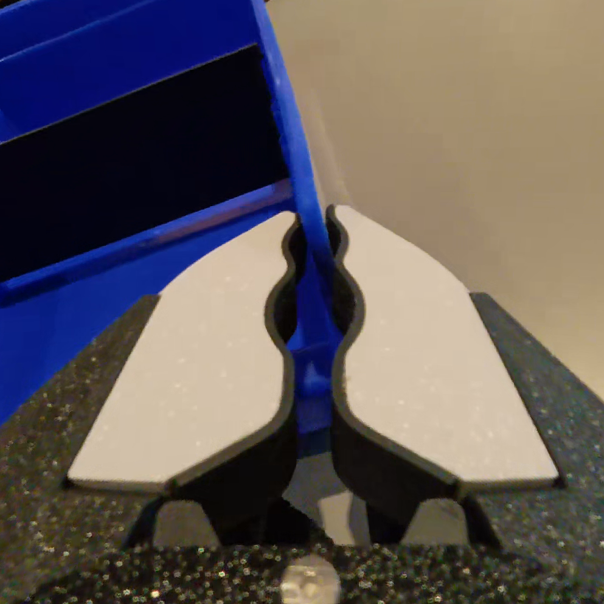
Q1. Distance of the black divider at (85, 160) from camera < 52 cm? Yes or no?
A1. Yes.

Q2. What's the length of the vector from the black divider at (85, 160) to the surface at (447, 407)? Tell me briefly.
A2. Straight line: 21.8 cm.

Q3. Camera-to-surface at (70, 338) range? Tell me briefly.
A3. Estimated at 24.9 cm.

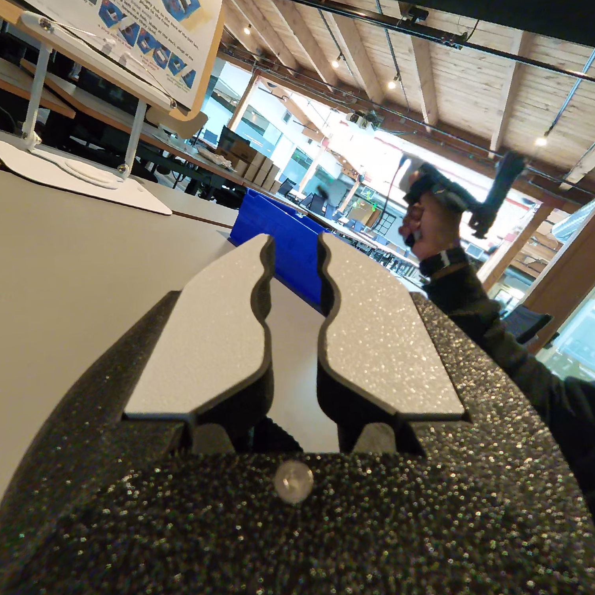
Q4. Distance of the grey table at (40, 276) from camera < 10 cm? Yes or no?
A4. No.

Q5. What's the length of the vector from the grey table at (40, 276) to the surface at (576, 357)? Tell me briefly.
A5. Straight line: 515.2 cm.

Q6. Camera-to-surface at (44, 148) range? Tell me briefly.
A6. Estimated at 45.9 cm.

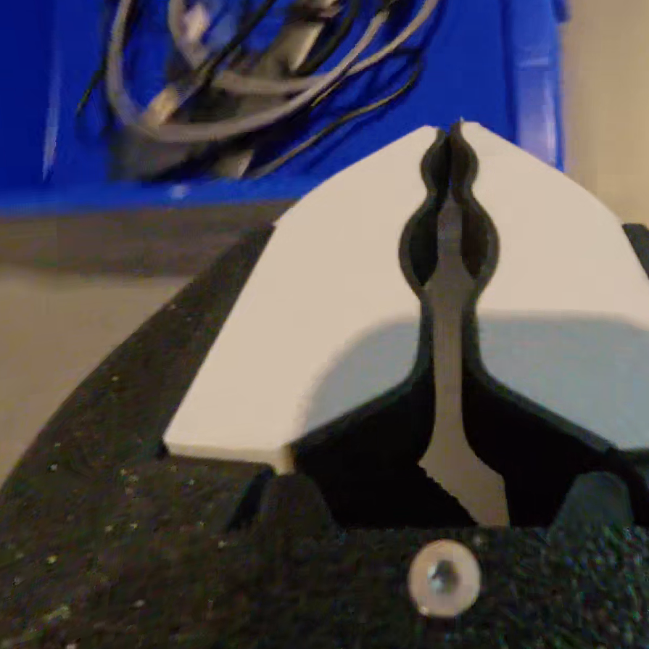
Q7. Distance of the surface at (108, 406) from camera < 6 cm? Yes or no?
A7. No.

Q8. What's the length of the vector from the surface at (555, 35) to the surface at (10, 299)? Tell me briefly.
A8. Straight line: 32.1 cm.

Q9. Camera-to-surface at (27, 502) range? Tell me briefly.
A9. Estimated at 7.3 cm.

